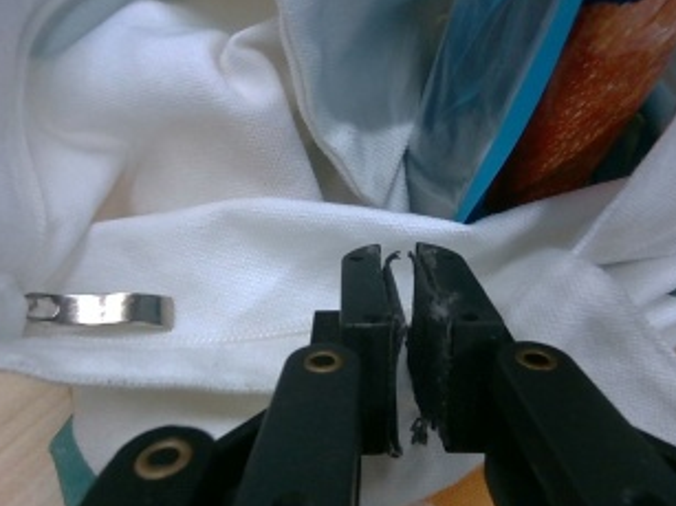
Operator: Which one's further back, the surface at column 133, row 172 or the white hem near column 258, row 273?
Robot: The surface at column 133, row 172.
Operator: Please tell me whether the surface at column 304, row 434 or the surface at column 144, row 284 is farther from the camera.
Robot: The surface at column 144, row 284, by depth.
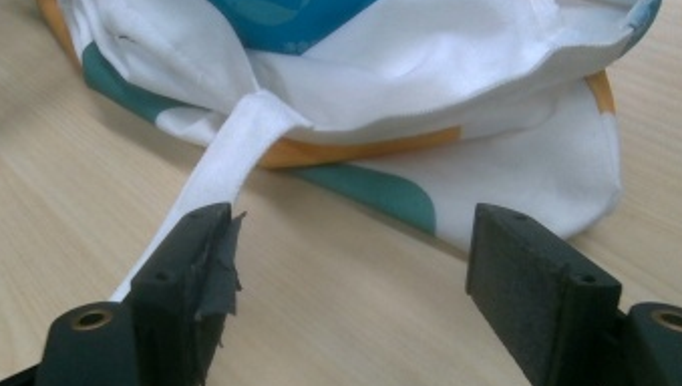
Operator: Which one's further back, the surface at column 71, row 133 or the surface at column 326, row 248?
Robot: The surface at column 71, row 133.
Operator: Please tell me whether the surface at column 147, row 362 or the surface at column 280, row 282 is farther from the camera.
Robot: The surface at column 280, row 282, by depth.
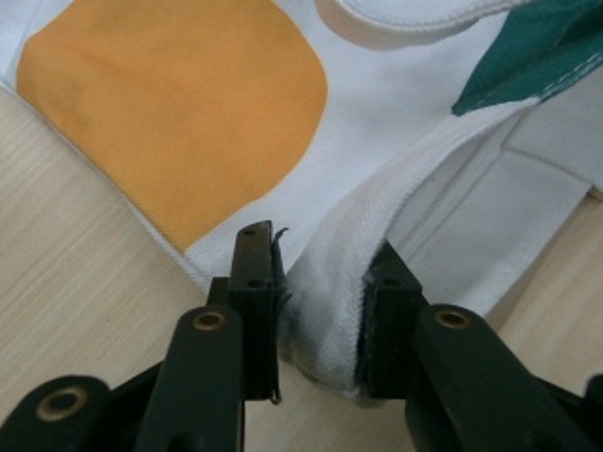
Operator: Which one's further back, the surface at column 306, row 419 or the bunched white hem near column 326, row 321?
Robot: The surface at column 306, row 419.
Operator: Please tell me whether the surface at column 317, row 213 or the surface at column 349, row 292 is farther from the camera.
Robot: The surface at column 317, row 213, by depth.
